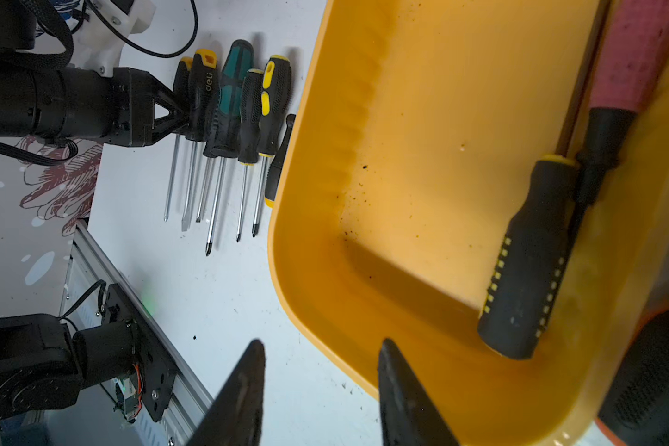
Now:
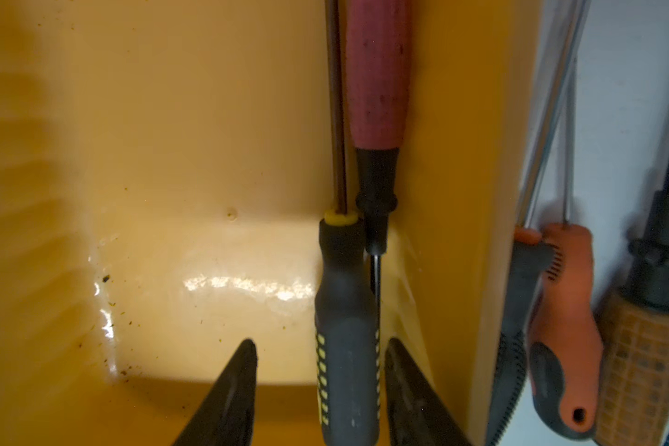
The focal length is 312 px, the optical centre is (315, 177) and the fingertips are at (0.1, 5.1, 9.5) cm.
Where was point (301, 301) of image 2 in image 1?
[493, 229]
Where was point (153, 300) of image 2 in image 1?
[385, 191]
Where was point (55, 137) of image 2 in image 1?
[380, 75]
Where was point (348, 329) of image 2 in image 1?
[536, 239]
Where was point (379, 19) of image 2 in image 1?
[645, 9]
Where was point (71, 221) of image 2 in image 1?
[365, 124]
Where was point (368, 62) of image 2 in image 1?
[624, 39]
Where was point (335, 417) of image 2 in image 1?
[497, 308]
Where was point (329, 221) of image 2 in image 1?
[547, 159]
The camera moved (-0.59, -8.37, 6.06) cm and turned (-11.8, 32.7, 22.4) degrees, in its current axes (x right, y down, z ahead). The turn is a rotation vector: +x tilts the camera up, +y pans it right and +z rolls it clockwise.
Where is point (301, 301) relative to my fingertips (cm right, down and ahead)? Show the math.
In image 1: (493, 229)
Lens distortion: small
Corrected for the turn = (493, 229) rotated by (11.8, -32.7, -22.4) degrees = (296, 132)
Disparity in y = 132 - 301 = -169 px
Pixels from centre = 132 - 177 = -45 px
Depth = (focal length × move down - pixels from centre × move ahead) / disparity = (312 × (-8.37) - (-45) × 6.06) / (-169) = (-2611.44 - (-272.7)) / (-169) = -2338.74 / (-169) = 13.8 cm
Right of the camera ≈ -0.6 cm
Down from the camera ≈ 5.1 cm
Offset = (right, down, depth) - fingertips = (-0.6, 5.1, 13.8) - (0.1, 5.1, 9.5) = (-0.7, 0.0, 4.3) cm
If I closed now, would that point be between the fingertips? no
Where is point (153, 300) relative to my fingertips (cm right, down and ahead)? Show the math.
In image 1: (385, 191)
Lens distortion: small
Corrected for the turn = (385, 191) rotated by (11.8, -32.7, -22.4) degrees = (191, 133)
Disparity in y = 133 - 300 = -167 px
Pixels from centre = 133 - 177 = -44 px
Depth = (focal length × move down - pixels from centre × move ahead) / disparity = (312 × (-8.37) - (-44) × 6.06) / (-167) = (-2611.44 - (-266.64)) / (-167) = -2344.8 / (-167) = 14.0 cm
Right of the camera ≈ -7.3 cm
Down from the camera ≈ 5.2 cm
Offset = (right, down, depth) - fingertips = (-7.3, 5.2, 14.0) - (0.1, 5.1, 9.5) = (-7.4, 0.1, 4.5) cm
If I closed now, would that point be between the fingertips? no
